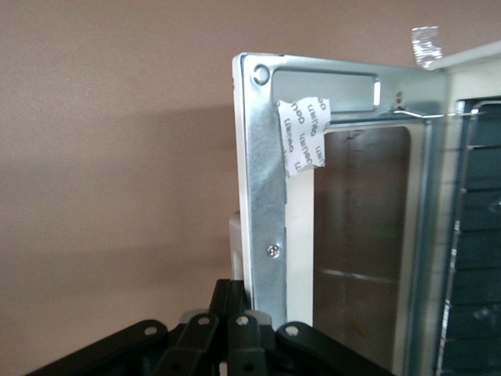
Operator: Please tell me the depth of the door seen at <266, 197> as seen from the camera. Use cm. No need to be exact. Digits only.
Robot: 13
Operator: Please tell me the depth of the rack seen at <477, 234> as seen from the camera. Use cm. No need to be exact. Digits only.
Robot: 17
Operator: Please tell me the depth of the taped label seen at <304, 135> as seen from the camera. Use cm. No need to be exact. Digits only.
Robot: 13
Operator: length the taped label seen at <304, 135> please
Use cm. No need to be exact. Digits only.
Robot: 3
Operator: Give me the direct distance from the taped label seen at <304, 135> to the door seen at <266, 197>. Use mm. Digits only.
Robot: 32
